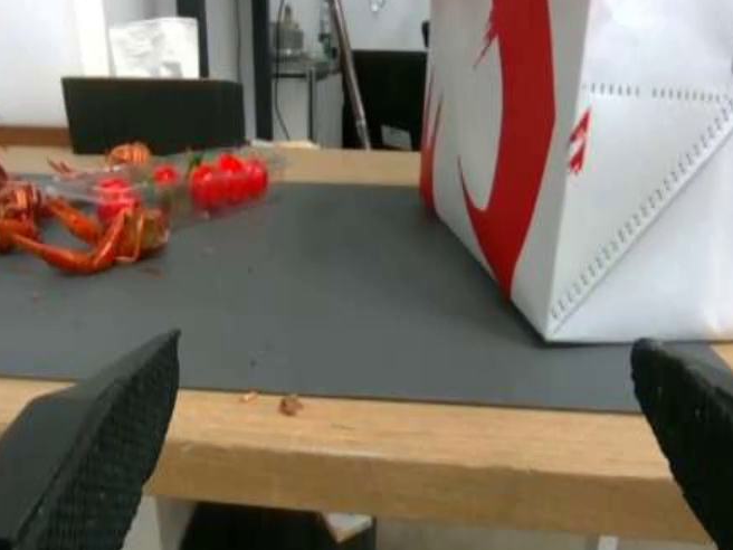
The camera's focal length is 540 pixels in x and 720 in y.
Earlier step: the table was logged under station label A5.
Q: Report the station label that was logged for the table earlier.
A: The table was logged under station label A5.
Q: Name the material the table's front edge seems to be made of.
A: Light-coloured wood
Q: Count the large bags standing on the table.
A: There is one large bag on the table.
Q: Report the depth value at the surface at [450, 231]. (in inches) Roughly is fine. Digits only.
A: 18
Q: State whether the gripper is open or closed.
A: The gripper is open.
